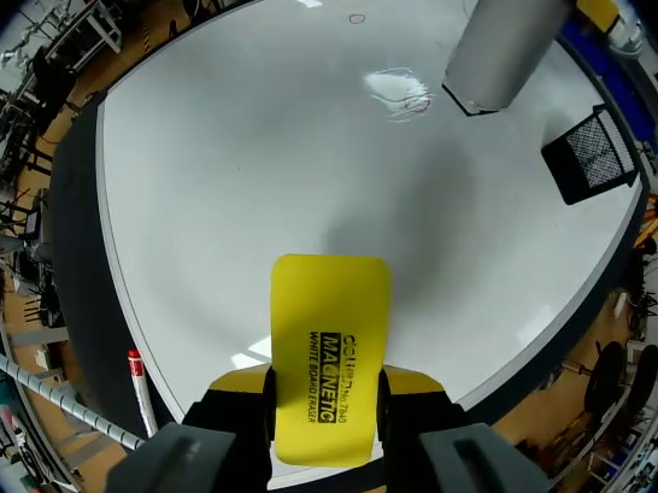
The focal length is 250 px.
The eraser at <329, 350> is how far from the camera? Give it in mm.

92 mm

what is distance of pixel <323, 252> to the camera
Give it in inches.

7.5 in

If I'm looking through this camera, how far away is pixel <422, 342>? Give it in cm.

18.0 cm

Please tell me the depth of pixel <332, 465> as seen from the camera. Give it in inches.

3.4 in

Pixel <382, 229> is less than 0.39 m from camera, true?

yep

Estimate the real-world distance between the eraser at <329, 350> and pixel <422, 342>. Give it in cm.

12.0 cm

